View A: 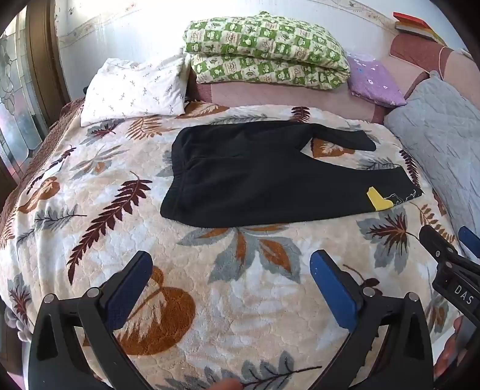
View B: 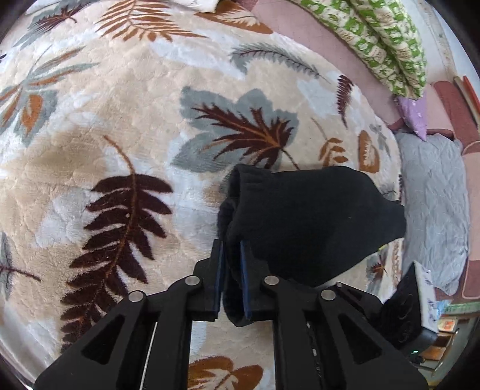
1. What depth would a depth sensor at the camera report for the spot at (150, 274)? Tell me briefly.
I'd say 0.117 meters.
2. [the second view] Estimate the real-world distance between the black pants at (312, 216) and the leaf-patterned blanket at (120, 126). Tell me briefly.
Just about 0.205 meters.
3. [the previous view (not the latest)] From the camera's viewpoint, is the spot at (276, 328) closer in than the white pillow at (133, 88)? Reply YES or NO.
YES
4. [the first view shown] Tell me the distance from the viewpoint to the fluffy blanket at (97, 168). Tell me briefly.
The camera is 0.329 meters from the fluffy blanket at (97, 168).
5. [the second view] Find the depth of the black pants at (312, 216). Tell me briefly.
0.187 meters, roughly.
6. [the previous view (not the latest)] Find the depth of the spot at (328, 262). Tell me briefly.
I'd say 0.095 meters.
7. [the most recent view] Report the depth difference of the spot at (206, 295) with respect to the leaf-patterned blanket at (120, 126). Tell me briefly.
That's about -0.046 meters.
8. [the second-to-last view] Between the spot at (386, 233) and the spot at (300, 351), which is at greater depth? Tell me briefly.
I think the spot at (386, 233).
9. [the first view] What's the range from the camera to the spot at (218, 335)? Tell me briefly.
Roughly 0.150 meters from the viewpoint.
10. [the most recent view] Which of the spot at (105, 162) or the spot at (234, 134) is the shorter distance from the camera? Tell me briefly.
I'd say the spot at (105, 162).
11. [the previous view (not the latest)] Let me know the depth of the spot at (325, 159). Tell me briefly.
Estimated at 0.376 meters.
